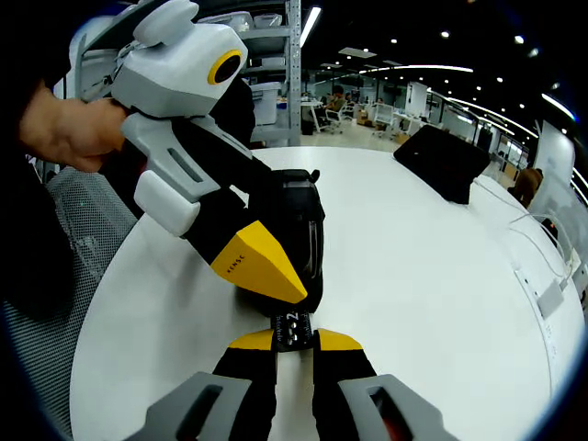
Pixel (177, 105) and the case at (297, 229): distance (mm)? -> 100 millimeters
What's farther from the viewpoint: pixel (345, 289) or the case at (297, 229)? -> Pixel (345, 289)
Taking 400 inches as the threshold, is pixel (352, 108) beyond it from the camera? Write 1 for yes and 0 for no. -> 0
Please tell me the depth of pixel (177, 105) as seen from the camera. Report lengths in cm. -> 7.6 centimeters
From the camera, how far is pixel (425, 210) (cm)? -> 25.5 centimeters
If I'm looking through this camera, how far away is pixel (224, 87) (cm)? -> 9.8 centimeters
